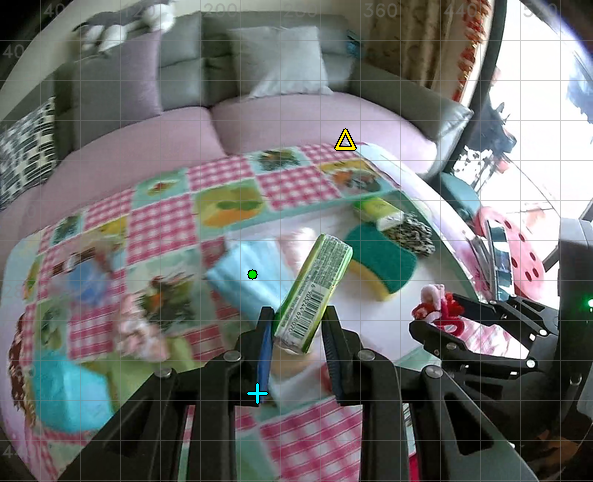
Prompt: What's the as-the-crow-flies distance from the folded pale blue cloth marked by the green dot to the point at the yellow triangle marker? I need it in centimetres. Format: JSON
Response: {"estimate_cm": 51.6}

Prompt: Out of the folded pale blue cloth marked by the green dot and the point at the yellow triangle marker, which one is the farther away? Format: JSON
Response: {"estimate": "point at the yellow triangle marker"}

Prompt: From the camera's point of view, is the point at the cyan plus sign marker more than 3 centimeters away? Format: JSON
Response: {"estimate": true}

